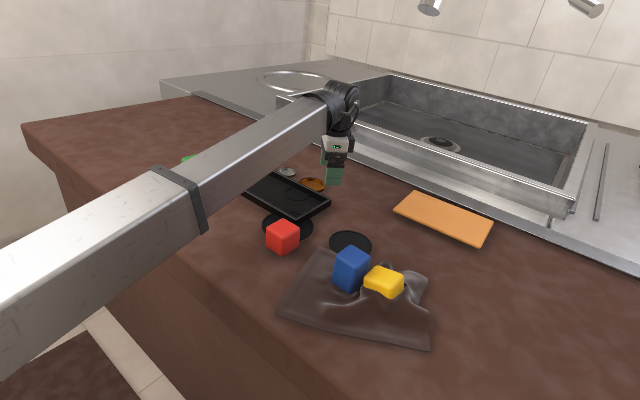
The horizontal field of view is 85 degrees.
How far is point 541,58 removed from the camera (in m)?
1.99

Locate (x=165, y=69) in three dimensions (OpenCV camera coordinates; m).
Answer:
(-0.951, -0.803, 2.135)

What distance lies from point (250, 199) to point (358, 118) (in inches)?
43.67

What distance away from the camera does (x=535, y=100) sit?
207.8 cm

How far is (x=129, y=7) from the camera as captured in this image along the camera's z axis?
184.9 cm

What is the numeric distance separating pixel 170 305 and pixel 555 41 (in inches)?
90.21

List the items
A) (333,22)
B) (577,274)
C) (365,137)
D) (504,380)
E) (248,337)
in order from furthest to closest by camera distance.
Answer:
(333,22), (365,137), (577,274), (248,337), (504,380)

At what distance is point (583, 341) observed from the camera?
0.60 metres

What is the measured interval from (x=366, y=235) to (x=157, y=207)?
1.602 ft

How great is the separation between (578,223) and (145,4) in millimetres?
2231

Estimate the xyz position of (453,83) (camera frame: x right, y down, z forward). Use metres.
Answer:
(0.898, -0.784, 2.332)

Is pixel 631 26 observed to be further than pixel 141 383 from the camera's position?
Yes

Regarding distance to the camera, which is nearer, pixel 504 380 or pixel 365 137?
pixel 504 380

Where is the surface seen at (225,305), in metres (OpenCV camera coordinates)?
(-0.172, 0.192, 0.631)

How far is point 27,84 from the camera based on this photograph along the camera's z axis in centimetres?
164.6

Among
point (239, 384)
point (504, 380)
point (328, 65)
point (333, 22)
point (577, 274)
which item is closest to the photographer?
point (504, 380)

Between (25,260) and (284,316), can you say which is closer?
(25,260)

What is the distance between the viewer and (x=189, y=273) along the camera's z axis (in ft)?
2.24

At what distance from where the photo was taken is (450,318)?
2.017 feet

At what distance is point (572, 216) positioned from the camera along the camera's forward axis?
0.97m

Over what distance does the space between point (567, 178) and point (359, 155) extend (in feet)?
2.04

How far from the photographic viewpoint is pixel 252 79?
1905 mm

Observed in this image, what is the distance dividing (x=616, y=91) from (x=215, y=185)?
225.2cm
